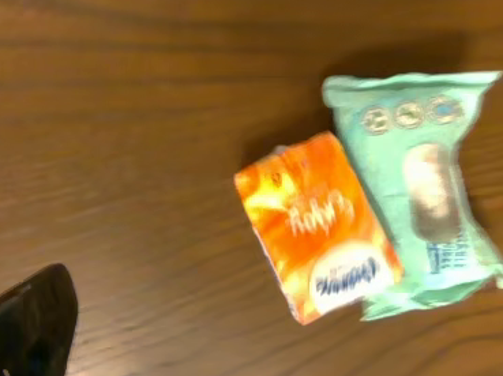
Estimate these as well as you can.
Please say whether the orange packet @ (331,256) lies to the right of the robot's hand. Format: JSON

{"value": true}

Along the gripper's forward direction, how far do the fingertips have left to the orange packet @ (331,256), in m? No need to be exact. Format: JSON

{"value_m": 0.08}

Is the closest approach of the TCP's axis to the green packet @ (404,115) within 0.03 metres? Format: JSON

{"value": false}

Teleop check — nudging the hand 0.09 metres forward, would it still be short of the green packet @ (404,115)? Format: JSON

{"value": true}

